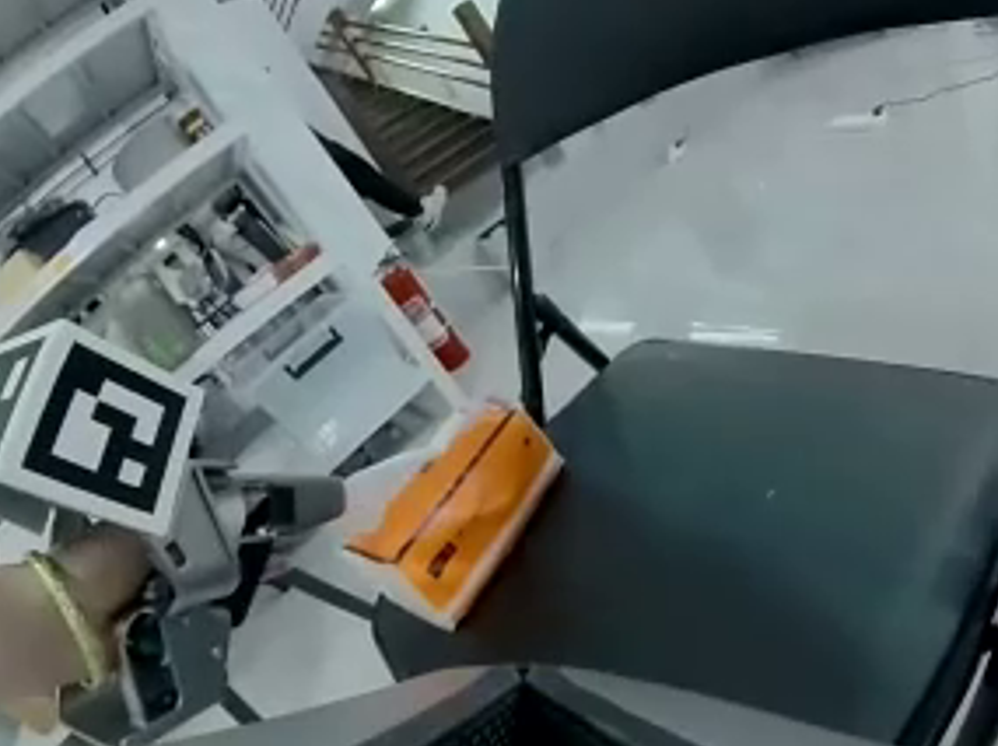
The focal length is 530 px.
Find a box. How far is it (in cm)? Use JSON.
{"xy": [453, 502], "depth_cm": 35.7}
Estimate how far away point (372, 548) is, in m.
0.343
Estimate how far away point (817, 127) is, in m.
1.882
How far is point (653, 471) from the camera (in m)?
0.375
